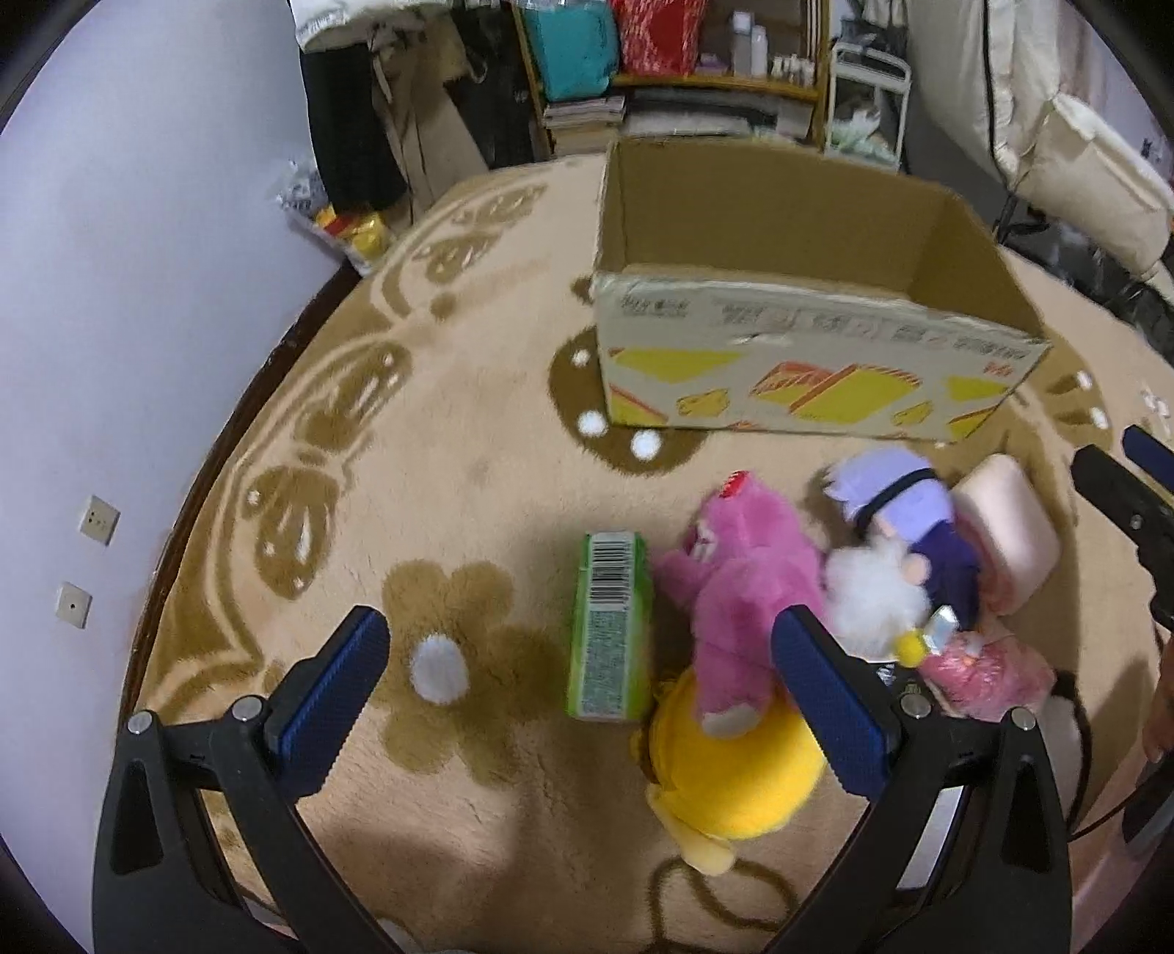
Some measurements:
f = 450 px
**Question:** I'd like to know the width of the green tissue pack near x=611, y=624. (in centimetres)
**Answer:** 3 centimetres

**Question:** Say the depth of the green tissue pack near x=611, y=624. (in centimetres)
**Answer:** 16 centimetres

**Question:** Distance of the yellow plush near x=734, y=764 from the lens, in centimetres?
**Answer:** 13 centimetres

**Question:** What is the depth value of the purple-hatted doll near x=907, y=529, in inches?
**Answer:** 6 inches

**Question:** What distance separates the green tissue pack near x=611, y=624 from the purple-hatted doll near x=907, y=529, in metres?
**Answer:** 0.13 metres

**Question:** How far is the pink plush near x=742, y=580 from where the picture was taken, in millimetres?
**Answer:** 151 millimetres

